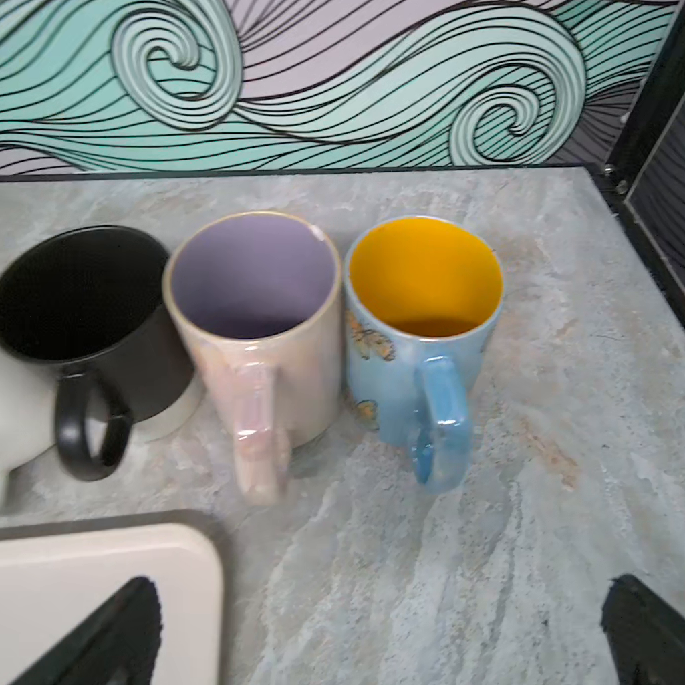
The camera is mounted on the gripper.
The lilac-lined mug seen at column 256, row 271 is where the black mug seen at column 77, row 315 has to end up. Which way does it move, left or right?
right
Is the lilac-lined mug seen at column 256, row 271 less than 200 mm wide from edge to edge? (yes/no)
yes
